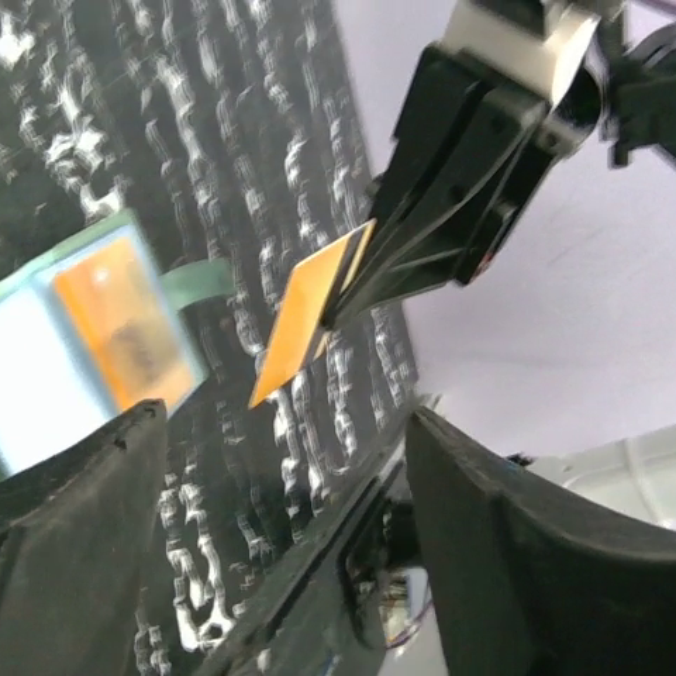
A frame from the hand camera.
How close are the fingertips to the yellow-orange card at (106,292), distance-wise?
about 0.160 m
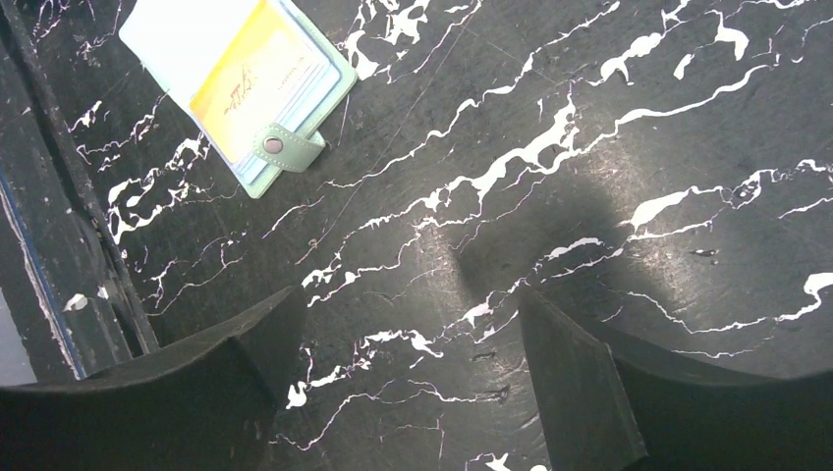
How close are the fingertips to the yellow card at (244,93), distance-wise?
about 0.185 m
